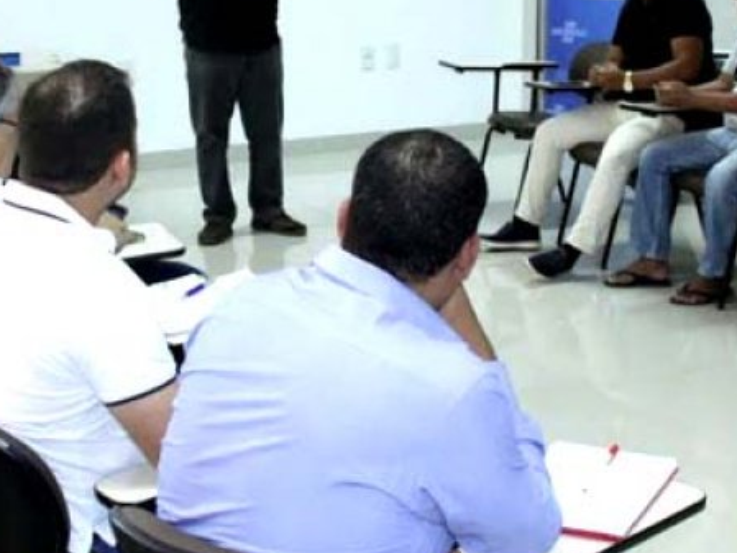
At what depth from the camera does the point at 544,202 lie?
6.28 m

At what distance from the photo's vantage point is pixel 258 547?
1904 mm

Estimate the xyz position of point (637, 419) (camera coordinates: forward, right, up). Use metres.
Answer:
(4.41, 0.77, -0.41)

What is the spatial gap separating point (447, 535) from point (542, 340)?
3.25 metres

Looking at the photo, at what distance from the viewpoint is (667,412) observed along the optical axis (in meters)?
4.46

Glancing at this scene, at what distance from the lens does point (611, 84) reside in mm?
6015

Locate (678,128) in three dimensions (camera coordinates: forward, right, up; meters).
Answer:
(5.91, 1.19, 0.57)

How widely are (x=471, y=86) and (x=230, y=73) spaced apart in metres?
2.65

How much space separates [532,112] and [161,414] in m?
4.80

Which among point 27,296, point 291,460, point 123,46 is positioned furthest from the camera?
point 123,46

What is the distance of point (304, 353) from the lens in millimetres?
1864

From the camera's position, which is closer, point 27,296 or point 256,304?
point 256,304

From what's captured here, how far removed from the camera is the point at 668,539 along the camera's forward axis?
11.8ft

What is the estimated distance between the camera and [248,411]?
189 cm

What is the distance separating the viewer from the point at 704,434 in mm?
4295

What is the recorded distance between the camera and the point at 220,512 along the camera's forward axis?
1.93 meters

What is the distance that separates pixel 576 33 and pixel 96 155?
6.15 meters

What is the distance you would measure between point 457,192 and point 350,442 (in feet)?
1.25

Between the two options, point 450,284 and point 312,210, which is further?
point 312,210

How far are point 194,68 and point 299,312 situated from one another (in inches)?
184

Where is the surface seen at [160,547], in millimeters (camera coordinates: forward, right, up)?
(1840, -251, -326)

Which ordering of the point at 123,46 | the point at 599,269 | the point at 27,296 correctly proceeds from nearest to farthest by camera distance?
1. the point at 27,296
2. the point at 599,269
3. the point at 123,46
